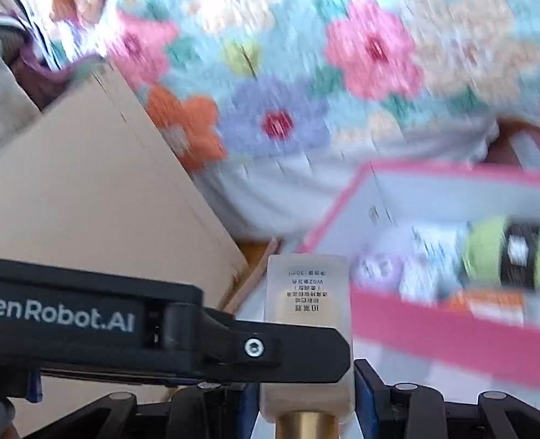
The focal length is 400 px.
Q1. How far is the point at (369, 258) from me, looking through this camera? Report lengths in mm. Tell me briefly.
A1. Approximately 493 mm.

Q2. Pick the farther one: the point at (491, 385) or the point at (285, 173). Tell me briefly.
A2. The point at (285, 173), it's more distant.

Q3. What is the depth value of the point at (472, 212)? Report lengths in mm. Tell me briefly.
A3. 476 mm from the camera.

Q4. the depth at the point at (340, 271)? Report lengths in mm. Tell me briefly.
A4. Maybe 144 mm.

